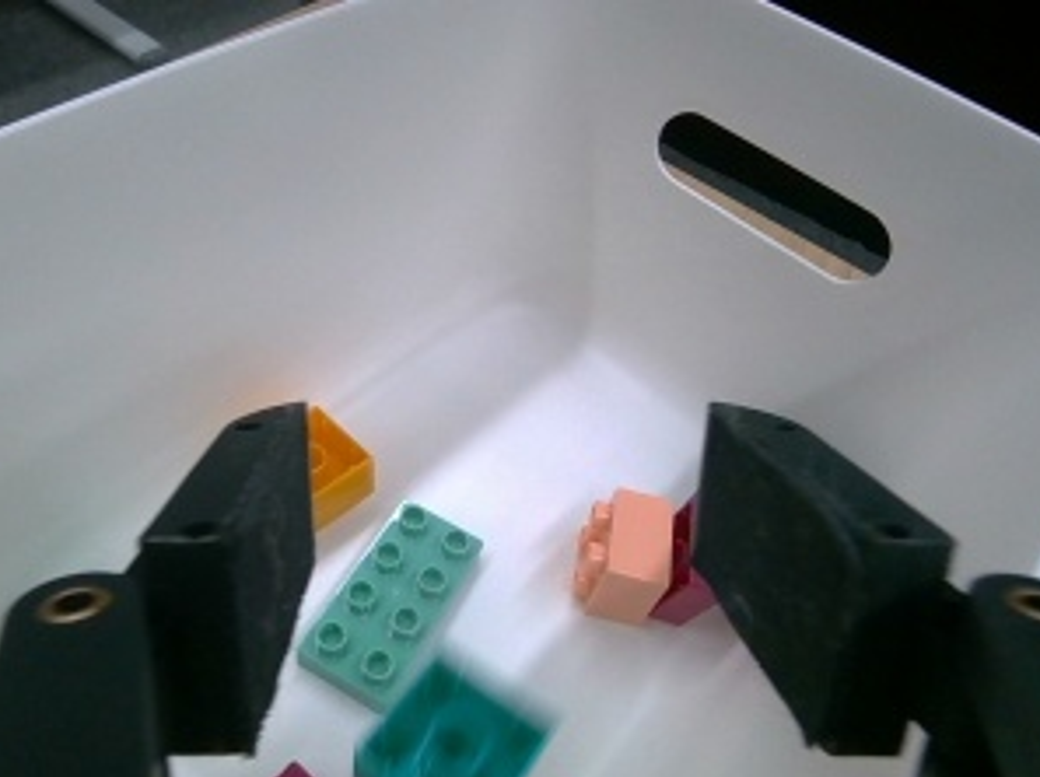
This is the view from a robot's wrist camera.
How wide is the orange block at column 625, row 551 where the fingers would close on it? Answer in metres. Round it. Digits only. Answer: 0.03
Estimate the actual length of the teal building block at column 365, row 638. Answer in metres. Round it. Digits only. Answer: 0.06
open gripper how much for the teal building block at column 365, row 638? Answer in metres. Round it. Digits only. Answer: 0.03
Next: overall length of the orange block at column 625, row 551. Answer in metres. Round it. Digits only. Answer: 0.04
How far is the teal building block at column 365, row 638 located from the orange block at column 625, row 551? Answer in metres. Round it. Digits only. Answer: 0.08
